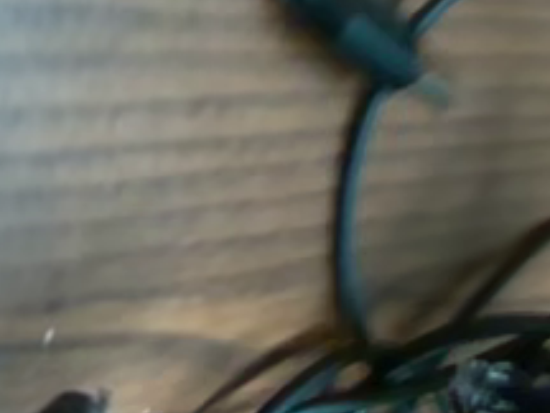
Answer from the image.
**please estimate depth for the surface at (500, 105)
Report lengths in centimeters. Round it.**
21 centimeters

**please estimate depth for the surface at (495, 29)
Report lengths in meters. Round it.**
0.20 meters

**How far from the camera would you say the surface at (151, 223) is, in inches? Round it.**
6 inches

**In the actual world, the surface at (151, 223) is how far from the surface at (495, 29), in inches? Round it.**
4 inches

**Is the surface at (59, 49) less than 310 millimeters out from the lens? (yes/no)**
yes

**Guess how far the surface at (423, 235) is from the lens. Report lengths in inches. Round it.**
8 inches

